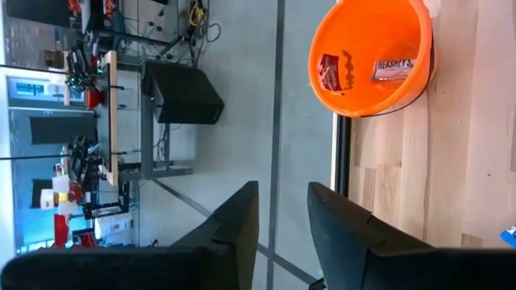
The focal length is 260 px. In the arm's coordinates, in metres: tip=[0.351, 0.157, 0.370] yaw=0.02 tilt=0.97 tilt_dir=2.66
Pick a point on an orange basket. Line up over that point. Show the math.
Orange basket: pixel (372, 31)
Spot straight below the gripper: (493, 171)
Offset right in the picture ≈ -0.119 m
Offset up in the picture ≈ 0.214 m
Picture right, in the arm's axes = (cos(yaw), sin(yaw)) = (cos(0.02), sin(0.02)) = (1.000, 0.020)
Picture up, in the arm's axes = (-sin(yaw), cos(yaw)) = (-0.020, 1.000)
Move = offset right * picture right + offset up * picture up = -0.119 * (1.000, 0.020) + 0.214 * (-0.020, 1.000) = (-0.123, 0.212) m
Target = tip + move = (0.351, 0.157) + (-0.123, 0.212) = (0.228, 0.369) m
Distance to move = sqrt((-0.123)^2 + 0.212^2) = 0.245 m
Lined up before the move (within 0.02 m)? 0.245 >= 0.02, so no
